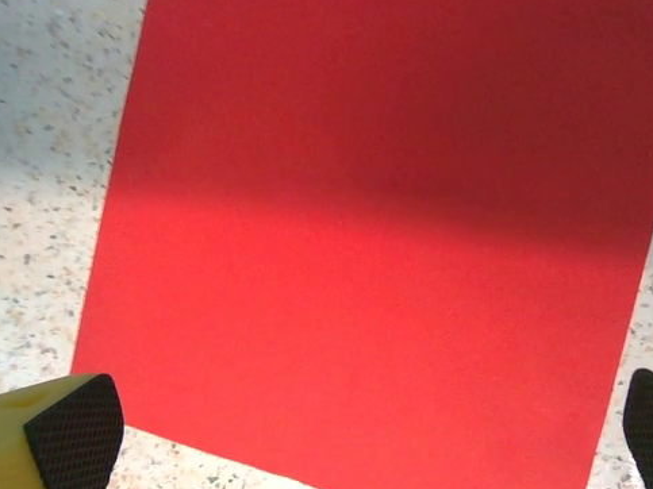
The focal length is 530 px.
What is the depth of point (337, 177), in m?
0.19
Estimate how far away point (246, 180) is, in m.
0.20
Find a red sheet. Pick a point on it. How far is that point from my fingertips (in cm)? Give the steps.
Where the fingertips would meet: pixel (373, 401), depth ≈ 9.3 cm
Red sheet: pixel (392, 160), depth ≈ 18.7 cm
Forward = object depth - fingertip depth = 18.7 - 9.3 = 9.4 cm
Right of the fingertips ≈ 0.8 cm
Down from the fingertips ≈ -5.1 cm
Total distance = sqrt(forward^2 + right^2 + down^2) = sqrt(9.4^2 + 0.8^2 + (-5.1)^2) = 10.7 cm
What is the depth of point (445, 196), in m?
0.18
